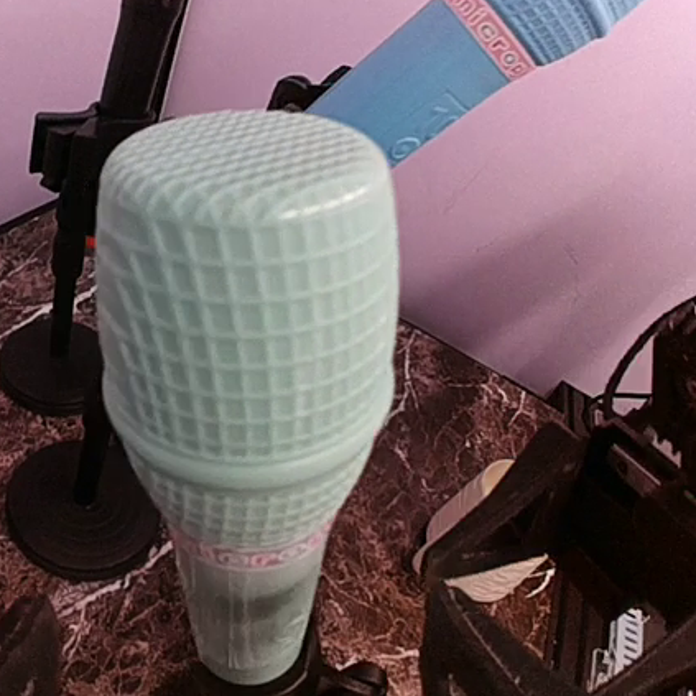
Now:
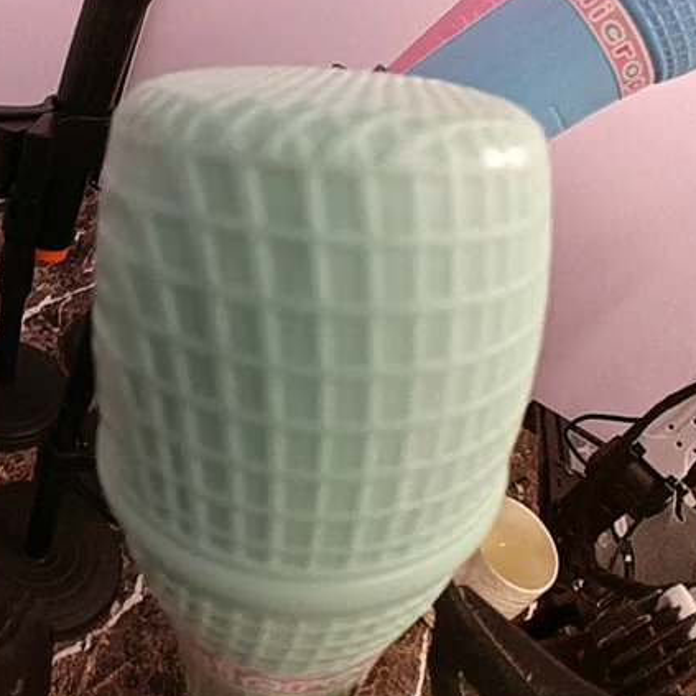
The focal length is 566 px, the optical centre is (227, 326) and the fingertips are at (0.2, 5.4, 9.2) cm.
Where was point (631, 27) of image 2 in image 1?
[501, 25]
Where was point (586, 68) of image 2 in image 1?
[472, 61]
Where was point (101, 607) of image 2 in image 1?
[139, 550]
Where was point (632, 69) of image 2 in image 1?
[509, 58]
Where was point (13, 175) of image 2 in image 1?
[64, 171]
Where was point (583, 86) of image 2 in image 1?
[473, 75]
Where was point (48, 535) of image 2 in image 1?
[93, 485]
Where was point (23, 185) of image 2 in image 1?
[73, 180]
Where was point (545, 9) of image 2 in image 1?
[439, 19]
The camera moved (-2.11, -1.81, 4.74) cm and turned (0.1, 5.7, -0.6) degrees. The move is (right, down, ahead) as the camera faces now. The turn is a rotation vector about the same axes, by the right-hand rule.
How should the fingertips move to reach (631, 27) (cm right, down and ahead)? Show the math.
Same point in image 1: (501, 25)
Lens distortion: too large to triangulate
Depth ≈ 8.3 cm
Right of the camera ≈ 8.2 cm
Down from the camera ≈ -6.1 cm
Offset = (right, down, depth) - fingertips = (8.2, -6.1, 8.3) - (0.2, 5.4, 9.2) = (8.0, -11.5, -0.9) cm
Between the fingers? no
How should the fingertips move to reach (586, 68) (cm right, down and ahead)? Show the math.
Same point in image 1: (472, 61)
Lens distortion: too large to triangulate
Depth ≈ 9.4 cm
Right of the camera ≈ 7.5 cm
Down from the camera ≈ -5.4 cm
Offset = (right, down, depth) - fingertips = (7.5, -5.4, 9.4) - (0.2, 5.4, 9.2) = (7.3, -10.8, 0.2) cm
Between the fingers? no
